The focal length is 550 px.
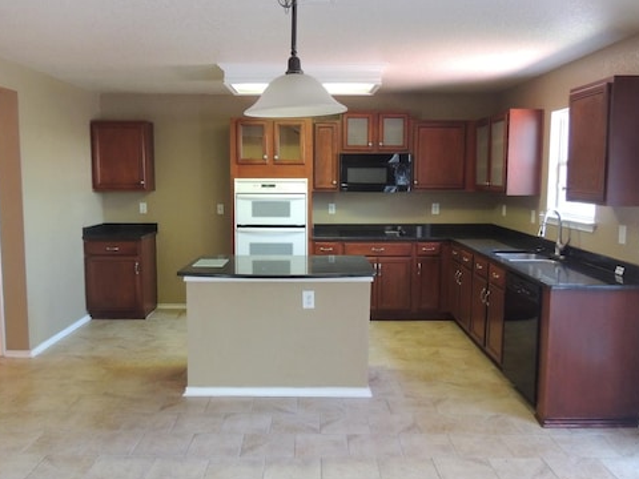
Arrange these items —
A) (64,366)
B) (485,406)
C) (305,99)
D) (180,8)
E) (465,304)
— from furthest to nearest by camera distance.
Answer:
(465,304) > (64,366) > (485,406) > (180,8) > (305,99)

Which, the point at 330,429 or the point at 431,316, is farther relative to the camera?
the point at 431,316

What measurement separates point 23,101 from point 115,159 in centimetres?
140

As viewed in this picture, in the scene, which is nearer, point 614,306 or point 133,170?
point 614,306

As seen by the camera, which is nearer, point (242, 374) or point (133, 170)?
point (242, 374)

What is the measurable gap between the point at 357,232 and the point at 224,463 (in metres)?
3.54

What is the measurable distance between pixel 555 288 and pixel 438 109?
3270 mm

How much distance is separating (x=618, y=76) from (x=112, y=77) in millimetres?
4002

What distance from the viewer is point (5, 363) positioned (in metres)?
4.36

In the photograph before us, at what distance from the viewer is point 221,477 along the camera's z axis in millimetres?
2715

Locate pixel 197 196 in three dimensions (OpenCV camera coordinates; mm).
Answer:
(-1348, -478, 6086)

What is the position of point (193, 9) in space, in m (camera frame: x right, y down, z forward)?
(-0.68, -1.24, 2.98)

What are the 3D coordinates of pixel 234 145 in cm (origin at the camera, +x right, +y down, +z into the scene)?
(-85, -94, 552)

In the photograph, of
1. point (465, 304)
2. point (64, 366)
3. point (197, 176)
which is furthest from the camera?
point (197, 176)

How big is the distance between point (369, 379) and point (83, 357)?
7.74ft

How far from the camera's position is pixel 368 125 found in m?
5.70

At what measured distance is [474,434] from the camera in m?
3.21

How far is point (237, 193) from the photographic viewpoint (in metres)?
5.46

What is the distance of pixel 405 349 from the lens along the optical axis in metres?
4.79

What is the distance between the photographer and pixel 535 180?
15.9 feet

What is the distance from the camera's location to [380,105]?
5.98m

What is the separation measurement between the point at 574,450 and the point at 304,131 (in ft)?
12.1

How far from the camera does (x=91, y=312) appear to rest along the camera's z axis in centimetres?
567
